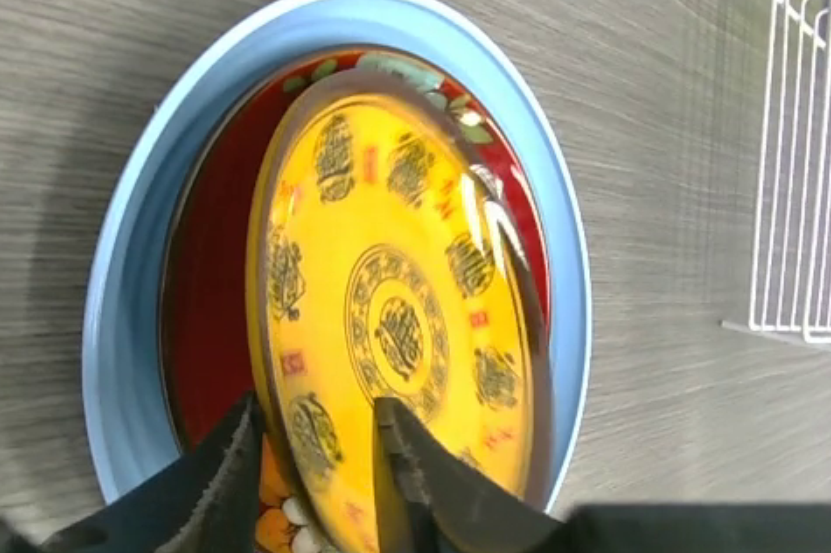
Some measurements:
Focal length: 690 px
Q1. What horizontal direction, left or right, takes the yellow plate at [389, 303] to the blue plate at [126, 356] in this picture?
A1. Left

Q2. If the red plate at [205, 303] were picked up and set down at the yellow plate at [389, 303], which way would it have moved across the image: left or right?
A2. Right

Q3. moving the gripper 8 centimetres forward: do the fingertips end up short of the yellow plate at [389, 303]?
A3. Nope

